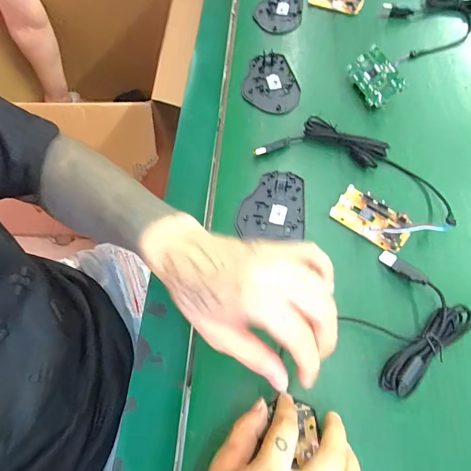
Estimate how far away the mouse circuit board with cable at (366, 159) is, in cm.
37.5
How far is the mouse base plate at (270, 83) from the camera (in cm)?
45.9
